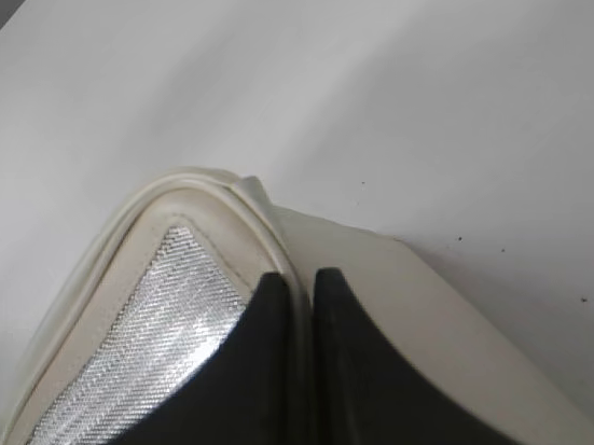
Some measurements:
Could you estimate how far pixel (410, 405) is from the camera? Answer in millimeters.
69 millimeters from the camera.
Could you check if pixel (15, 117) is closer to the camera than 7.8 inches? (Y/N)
N
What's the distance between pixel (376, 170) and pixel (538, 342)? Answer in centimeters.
approx 9.9 centimeters
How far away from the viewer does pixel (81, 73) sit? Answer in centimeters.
Depth: 42.5 centimeters.
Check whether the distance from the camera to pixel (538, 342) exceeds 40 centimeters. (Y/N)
N
